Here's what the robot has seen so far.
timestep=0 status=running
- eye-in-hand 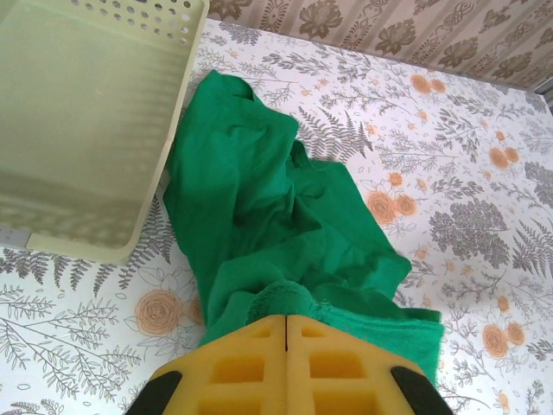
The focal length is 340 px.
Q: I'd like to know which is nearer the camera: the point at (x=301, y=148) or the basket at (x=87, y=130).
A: the basket at (x=87, y=130)
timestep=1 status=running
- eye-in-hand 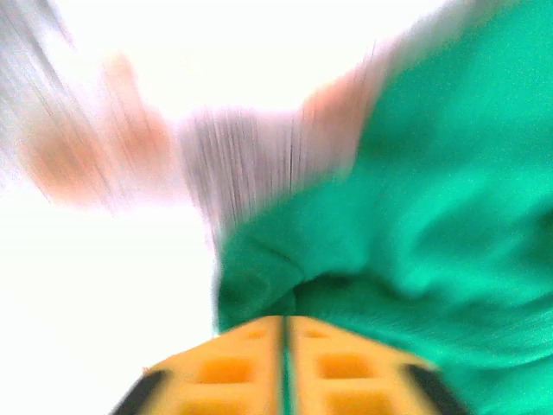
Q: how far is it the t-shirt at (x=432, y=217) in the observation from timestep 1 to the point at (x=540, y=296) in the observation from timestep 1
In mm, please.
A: roughly 76 mm
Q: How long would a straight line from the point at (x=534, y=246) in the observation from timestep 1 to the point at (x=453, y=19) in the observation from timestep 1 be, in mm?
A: roughly 132 mm
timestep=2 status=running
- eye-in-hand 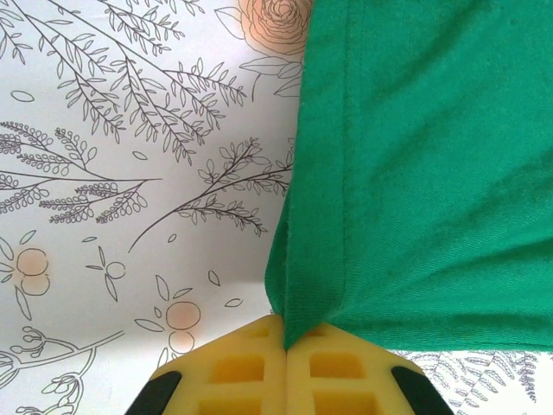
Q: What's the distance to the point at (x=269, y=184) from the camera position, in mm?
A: roughly 134 mm
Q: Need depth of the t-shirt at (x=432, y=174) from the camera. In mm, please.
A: roughly 139 mm
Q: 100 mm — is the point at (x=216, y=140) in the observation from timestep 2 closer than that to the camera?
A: nope
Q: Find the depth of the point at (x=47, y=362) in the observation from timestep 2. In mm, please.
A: roughly 121 mm
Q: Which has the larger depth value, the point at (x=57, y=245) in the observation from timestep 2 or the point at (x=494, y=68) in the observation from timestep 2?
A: the point at (x=494, y=68) in the observation from timestep 2
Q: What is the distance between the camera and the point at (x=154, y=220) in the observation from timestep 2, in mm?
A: roughly 128 mm
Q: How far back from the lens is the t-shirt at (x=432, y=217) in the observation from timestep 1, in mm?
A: roughly 183 mm
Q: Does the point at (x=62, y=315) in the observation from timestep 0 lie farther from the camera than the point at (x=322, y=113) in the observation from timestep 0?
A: nope
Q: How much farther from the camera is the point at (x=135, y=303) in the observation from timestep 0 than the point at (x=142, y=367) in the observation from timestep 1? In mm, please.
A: 111 mm
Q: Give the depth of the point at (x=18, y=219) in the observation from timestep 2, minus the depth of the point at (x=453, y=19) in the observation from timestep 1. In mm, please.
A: -58 mm
